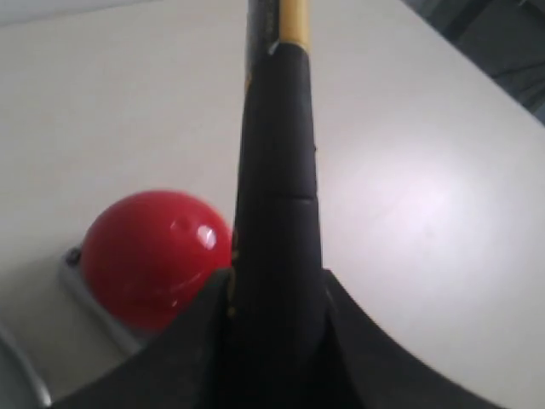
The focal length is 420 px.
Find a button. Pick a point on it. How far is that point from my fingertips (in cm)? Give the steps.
Where the fingertips would meet: at (276, 297), depth ~ 12.0 cm
Button: at (154, 256), depth ~ 21.5 cm
Forward = object depth - fingertip depth = 21.5 - 12.0 = 9.5 cm
Right of the fingertips ~ -6.1 cm
Down from the fingertips ~ 0.5 cm
Straight-line distance = sqrt(forward**2 + right**2 + down**2) = sqrt(9.5**2 + (-6.1)**2 + 0.5**2) = 11.3 cm
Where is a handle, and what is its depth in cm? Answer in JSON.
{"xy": [277, 188], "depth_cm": 8.8}
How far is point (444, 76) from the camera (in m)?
0.615
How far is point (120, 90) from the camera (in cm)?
36.1
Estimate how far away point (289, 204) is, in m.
0.087
